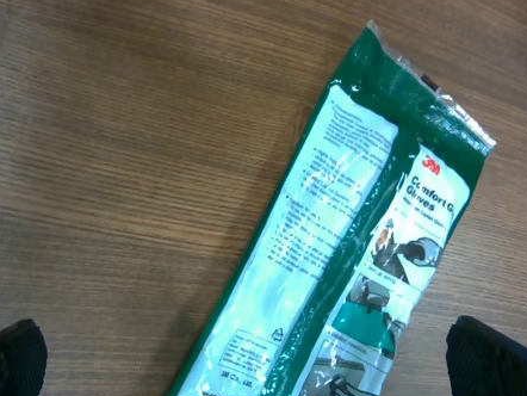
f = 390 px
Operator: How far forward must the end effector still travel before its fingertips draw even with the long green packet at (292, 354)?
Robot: approximately 0.094 m
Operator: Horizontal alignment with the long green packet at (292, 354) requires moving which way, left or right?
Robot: right
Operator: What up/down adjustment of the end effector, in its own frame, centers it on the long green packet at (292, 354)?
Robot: down 0.106 m
